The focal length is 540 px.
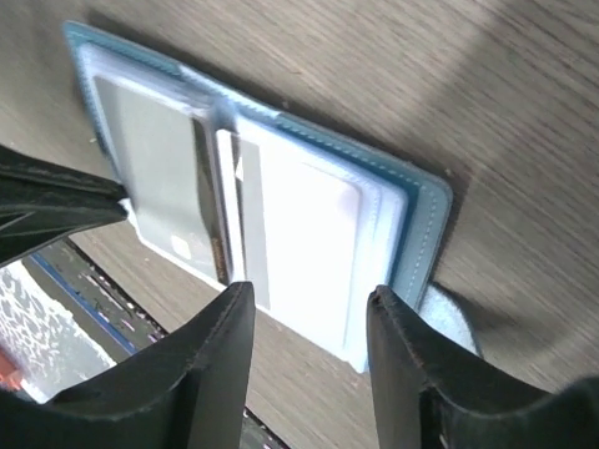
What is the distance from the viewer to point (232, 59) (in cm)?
17.4

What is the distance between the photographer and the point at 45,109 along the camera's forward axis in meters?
0.277

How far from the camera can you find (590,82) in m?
0.111

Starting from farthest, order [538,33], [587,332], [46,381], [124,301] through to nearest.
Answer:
1. [46,381]
2. [124,301]
3. [587,332]
4. [538,33]

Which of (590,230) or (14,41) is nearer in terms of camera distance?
(590,230)

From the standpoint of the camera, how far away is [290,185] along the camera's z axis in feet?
0.565

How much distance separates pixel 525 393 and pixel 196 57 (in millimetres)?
152

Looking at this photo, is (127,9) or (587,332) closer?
(587,332)

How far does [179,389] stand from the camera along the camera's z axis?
7.6 centimetres

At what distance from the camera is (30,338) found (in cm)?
58.8

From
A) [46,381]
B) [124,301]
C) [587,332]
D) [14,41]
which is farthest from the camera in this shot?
[46,381]

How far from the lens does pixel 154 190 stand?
0.708 ft

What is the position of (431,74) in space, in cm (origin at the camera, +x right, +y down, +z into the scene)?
(3.3, -3.7, 13.3)

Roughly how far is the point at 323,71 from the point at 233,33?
3.4 cm

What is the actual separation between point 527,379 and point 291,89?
0.118 meters

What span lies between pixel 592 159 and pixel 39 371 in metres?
0.694

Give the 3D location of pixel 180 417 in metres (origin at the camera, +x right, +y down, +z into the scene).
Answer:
(-0.016, 0.025, 0.071)

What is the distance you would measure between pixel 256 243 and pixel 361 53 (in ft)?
0.282

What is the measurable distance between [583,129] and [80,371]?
0.521m

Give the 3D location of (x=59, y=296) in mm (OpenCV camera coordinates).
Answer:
(-189, 56, 429)

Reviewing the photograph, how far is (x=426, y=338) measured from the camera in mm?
100

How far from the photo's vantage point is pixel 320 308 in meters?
0.204

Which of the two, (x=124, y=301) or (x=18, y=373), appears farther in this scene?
(x=18, y=373)
